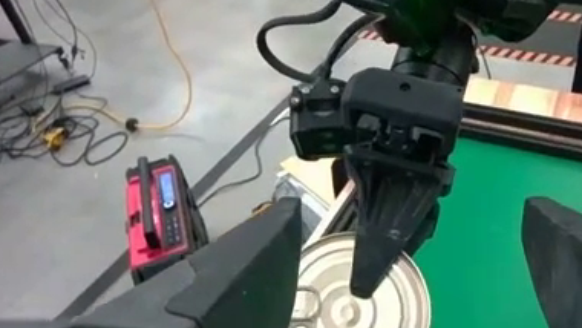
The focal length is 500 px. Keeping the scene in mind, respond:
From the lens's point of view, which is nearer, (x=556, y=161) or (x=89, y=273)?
(x=556, y=161)

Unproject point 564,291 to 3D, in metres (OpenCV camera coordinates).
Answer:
(0.048, 0.023, 0.082)

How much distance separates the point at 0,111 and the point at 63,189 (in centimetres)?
95.1

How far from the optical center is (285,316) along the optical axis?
97 mm

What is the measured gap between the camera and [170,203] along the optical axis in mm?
1476

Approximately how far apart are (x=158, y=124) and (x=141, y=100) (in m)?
0.286

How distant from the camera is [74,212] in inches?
85.54

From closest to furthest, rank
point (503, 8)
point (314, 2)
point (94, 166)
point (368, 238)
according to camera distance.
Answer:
point (368, 238) < point (503, 8) < point (94, 166) < point (314, 2)

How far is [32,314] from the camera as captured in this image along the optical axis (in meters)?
1.819

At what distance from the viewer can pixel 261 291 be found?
0.081m

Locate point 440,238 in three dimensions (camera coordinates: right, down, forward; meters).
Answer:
(0.196, 0.098, 0.636)

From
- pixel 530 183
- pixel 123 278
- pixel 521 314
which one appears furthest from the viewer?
pixel 123 278

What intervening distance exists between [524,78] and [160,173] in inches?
65.77

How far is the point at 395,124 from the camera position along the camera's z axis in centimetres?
26.2

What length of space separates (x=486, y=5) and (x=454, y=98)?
0.334ft

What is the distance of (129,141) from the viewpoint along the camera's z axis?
8.121 feet

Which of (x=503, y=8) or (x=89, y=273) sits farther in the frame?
(x=89, y=273)

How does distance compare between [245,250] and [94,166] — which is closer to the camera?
[245,250]

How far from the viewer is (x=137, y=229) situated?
142.7cm

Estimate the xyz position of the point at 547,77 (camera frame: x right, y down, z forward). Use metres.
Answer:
(1.212, -0.406, 2.171)

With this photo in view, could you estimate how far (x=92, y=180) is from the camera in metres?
2.307

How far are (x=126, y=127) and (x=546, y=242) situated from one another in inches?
102.66

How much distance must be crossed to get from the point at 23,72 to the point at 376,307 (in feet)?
11.118
